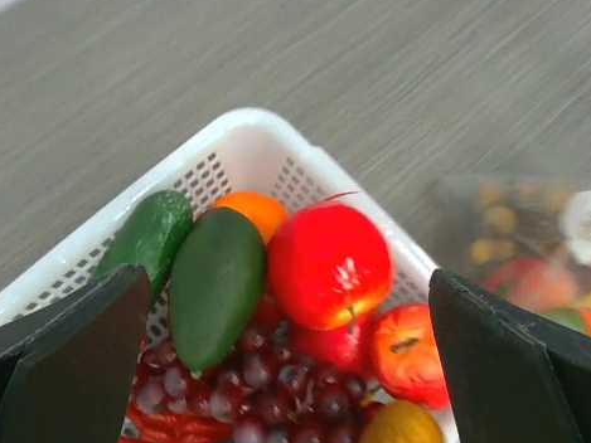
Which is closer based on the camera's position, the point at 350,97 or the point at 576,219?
the point at 576,219

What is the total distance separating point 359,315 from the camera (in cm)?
33.0

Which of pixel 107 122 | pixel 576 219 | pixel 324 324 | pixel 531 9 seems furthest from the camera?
pixel 531 9

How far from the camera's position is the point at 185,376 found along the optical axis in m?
0.316

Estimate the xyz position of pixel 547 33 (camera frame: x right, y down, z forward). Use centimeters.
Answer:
(26.4, -19.7, 50.9)

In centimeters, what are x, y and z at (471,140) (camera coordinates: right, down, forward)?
(17.1, -7.8, 47.5)

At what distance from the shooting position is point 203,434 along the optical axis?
13.95 inches

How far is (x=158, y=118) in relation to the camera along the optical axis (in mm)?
455

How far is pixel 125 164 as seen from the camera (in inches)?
17.44

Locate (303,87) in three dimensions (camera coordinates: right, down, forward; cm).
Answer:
(0.7, -12.9, 47.4)

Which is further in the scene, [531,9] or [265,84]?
[531,9]

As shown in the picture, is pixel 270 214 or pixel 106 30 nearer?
pixel 270 214

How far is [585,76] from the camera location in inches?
19.73

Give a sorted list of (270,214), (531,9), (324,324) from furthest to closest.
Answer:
(531,9)
(270,214)
(324,324)

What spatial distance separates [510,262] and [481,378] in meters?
0.334

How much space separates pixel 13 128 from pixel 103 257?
196 mm

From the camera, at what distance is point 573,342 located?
0.087 metres

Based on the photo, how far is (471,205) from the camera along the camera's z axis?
46.0 centimetres

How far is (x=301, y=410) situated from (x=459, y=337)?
0.214 metres

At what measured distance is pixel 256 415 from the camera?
1.007 feet

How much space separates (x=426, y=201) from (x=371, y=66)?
146mm

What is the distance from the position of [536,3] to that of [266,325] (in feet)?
1.469

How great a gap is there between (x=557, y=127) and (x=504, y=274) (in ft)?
0.593
